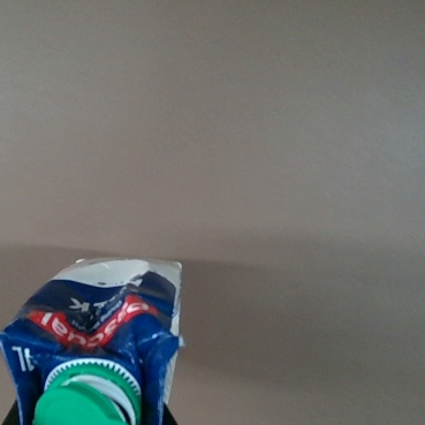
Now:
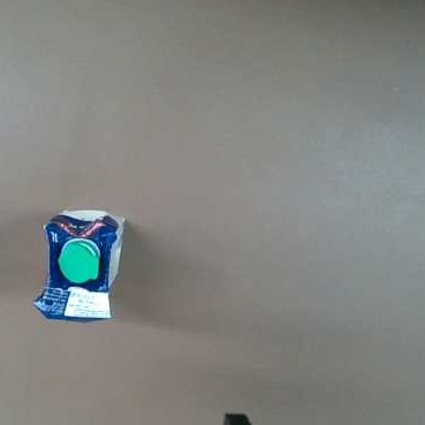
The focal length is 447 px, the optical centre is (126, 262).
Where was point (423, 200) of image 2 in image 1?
out of view
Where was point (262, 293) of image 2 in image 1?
out of view
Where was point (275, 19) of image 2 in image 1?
out of view
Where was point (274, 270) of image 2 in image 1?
out of view
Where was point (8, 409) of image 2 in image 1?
out of view
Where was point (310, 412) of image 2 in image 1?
out of view
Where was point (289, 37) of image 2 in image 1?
out of view
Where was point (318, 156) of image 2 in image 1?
out of view
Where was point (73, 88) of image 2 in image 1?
[140, 142]
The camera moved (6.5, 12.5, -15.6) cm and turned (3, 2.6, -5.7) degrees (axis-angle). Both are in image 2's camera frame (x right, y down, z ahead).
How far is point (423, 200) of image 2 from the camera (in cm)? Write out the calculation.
Same point in image 1: out of view, so can't triangulate
Estimated depth ≈ 52.6 cm
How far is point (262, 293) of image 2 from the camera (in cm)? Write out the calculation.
Same point in image 1: out of view, so can't triangulate
Estimated depth ≈ 54.8 cm
